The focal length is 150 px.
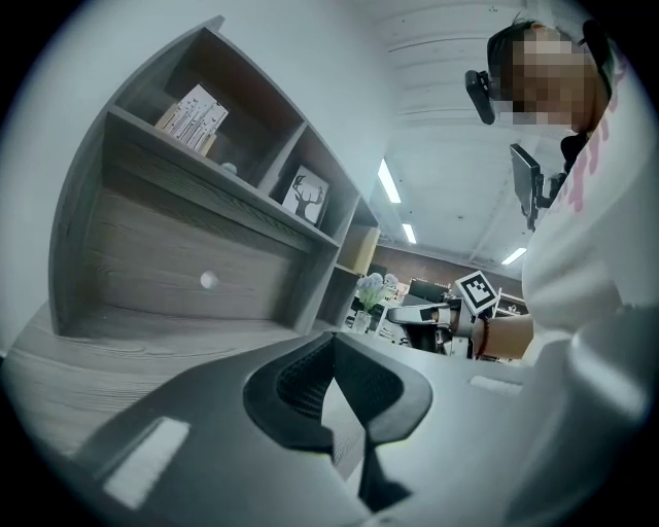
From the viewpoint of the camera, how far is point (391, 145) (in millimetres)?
1836

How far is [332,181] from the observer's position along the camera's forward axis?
512mm

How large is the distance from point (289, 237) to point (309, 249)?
106mm

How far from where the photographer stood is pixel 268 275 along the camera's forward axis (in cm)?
48.5

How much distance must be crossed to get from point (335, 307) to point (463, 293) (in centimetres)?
60.7

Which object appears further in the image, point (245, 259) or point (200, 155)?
point (245, 259)

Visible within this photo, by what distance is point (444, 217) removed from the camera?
2858 mm

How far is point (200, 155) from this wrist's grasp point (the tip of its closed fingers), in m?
0.30

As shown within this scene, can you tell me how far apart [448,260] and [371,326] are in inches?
126.28

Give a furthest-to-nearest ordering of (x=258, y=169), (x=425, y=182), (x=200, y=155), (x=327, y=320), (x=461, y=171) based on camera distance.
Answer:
(x=425, y=182) > (x=461, y=171) > (x=327, y=320) > (x=258, y=169) > (x=200, y=155)

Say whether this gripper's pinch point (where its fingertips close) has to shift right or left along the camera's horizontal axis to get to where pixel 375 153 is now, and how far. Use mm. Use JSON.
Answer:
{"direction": "right", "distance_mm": 259}

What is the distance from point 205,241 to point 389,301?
263.0cm

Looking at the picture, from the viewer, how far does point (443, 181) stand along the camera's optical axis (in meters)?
2.02

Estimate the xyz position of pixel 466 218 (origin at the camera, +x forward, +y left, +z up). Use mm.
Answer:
(2494, -2722, 809)

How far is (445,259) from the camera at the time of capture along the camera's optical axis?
4.14 meters

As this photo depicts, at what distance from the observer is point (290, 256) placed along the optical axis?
0.54 meters

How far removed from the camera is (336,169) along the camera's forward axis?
0.44 metres

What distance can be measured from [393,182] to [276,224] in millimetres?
2206

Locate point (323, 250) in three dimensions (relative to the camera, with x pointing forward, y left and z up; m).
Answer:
(0.552, 0.027, 0.030)

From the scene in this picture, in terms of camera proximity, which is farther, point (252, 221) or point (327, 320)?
point (327, 320)

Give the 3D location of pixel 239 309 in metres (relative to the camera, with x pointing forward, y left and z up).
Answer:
(0.425, 0.282, -0.155)

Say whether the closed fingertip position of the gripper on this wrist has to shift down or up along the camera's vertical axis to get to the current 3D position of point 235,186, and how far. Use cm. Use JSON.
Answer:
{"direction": "up", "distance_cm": 18.7}

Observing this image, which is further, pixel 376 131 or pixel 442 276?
pixel 442 276

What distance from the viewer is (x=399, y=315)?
0.816 feet

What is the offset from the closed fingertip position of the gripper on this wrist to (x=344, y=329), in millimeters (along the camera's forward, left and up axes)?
(599, -55, -289)

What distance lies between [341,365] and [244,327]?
421 millimetres

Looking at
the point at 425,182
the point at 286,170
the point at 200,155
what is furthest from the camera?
the point at 425,182
